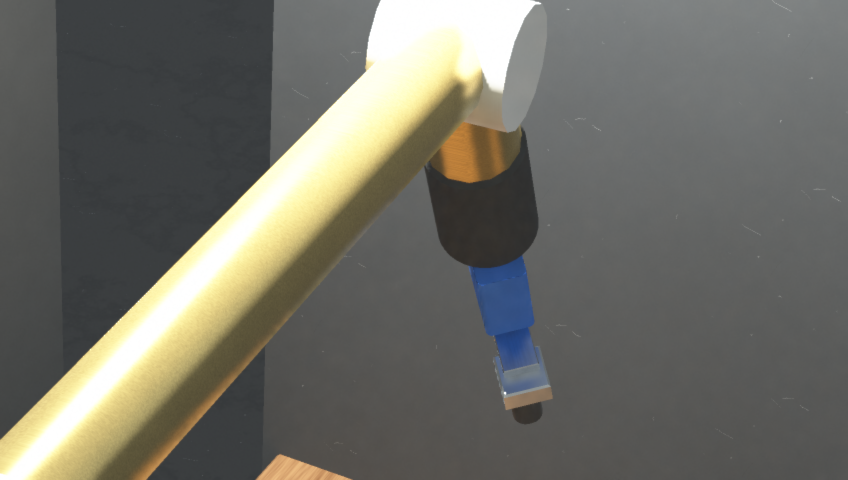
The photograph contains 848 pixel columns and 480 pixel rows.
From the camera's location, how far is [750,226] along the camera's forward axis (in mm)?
1564

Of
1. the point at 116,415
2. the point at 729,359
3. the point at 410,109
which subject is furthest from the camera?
the point at 729,359

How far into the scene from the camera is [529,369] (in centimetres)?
142.2

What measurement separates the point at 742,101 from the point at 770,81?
0.021 meters

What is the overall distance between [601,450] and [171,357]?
0.709 meters

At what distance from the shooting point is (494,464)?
1.728 meters

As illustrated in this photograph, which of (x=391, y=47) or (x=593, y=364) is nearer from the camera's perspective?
(x=391, y=47)

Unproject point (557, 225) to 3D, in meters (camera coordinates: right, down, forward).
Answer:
(0.073, -0.008, 1.622)

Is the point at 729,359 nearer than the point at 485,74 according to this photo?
No

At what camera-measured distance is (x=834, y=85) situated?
149.8 centimetres

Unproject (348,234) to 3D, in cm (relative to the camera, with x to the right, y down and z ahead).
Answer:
(-2.9, -0.2, 112.9)

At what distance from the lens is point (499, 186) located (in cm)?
133.8

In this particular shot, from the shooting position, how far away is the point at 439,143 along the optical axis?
4.000 feet

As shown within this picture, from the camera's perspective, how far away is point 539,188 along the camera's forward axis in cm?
161.5

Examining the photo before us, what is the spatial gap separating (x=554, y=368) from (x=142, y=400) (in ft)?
2.324

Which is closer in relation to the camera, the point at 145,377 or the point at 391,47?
the point at 145,377

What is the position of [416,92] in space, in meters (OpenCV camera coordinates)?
(-0.003, -0.060, 1.204)

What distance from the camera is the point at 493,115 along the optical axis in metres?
1.264

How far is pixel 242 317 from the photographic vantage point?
104.7 cm

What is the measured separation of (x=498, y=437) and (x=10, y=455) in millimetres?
798

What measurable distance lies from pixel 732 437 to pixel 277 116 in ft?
1.028

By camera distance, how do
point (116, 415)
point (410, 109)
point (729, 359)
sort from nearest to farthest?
point (116, 415), point (410, 109), point (729, 359)

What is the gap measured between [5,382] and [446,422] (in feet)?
0.933
